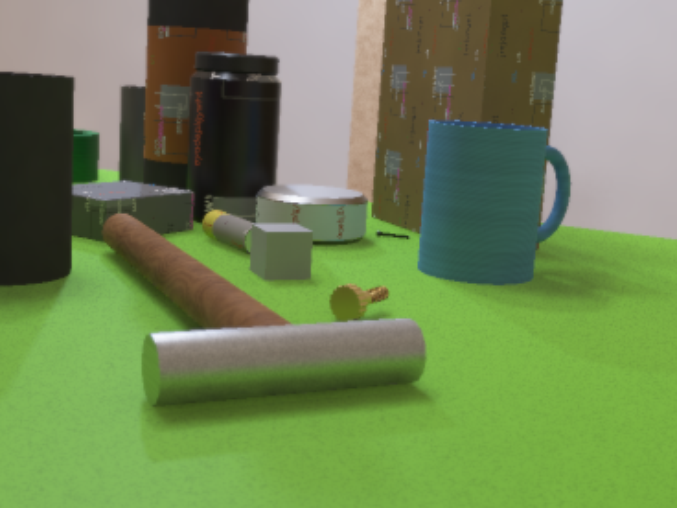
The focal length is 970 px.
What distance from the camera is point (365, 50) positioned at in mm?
2156

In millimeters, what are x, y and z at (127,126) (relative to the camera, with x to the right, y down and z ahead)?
(-206, -126, 954)

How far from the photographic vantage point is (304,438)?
339mm

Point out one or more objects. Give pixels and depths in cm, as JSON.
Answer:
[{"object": "box", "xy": [129, 199], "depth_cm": 68.5}, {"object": "bolt", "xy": [354, 300], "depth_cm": 49.4}, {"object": "mug", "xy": [486, 201], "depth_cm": 60.4}]

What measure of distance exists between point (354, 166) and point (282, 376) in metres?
1.85

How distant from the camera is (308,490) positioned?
297 millimetres

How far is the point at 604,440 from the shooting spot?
355 millimetres

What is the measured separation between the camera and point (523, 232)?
0.62 meters

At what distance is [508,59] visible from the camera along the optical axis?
708mm

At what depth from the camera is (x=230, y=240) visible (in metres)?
0.67

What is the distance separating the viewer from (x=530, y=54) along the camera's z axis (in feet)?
2.35

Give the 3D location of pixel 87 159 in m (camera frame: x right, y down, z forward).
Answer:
(-0.253, -0.096, 0.983)
